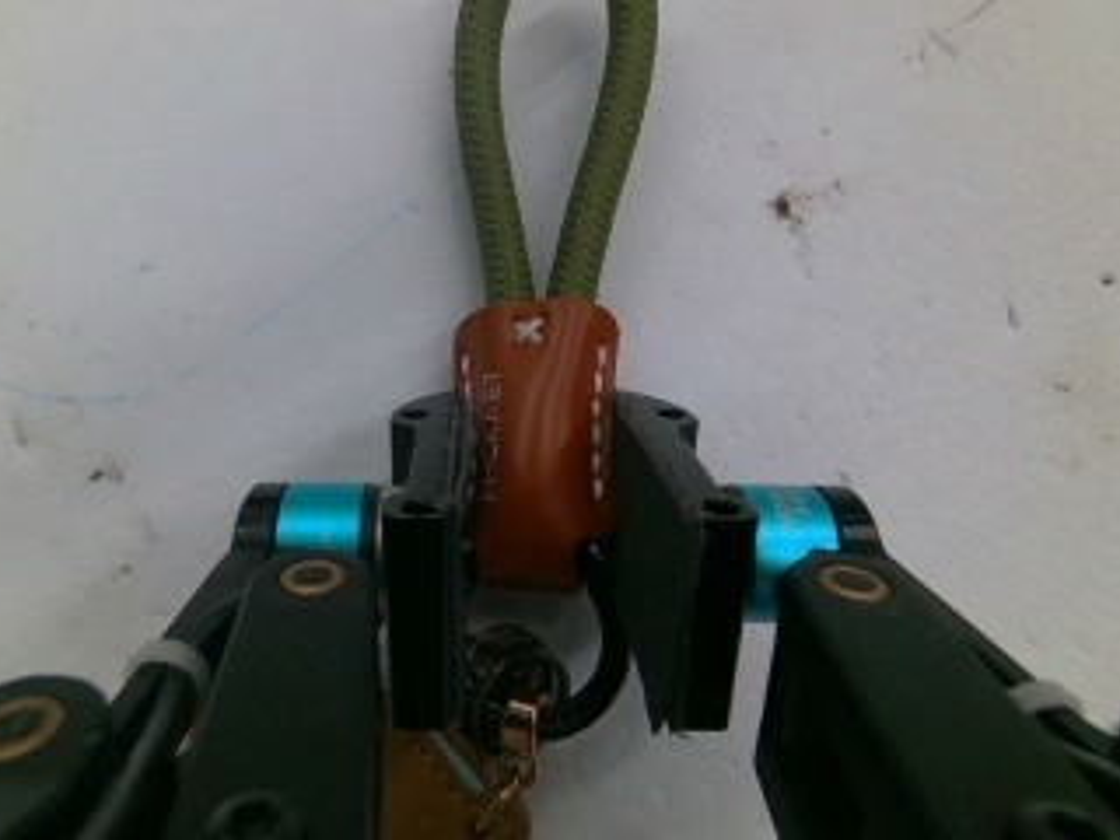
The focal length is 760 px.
The span of the brown leather sleeve at pixel (537, 344) along its longest direction is 0.034 m.
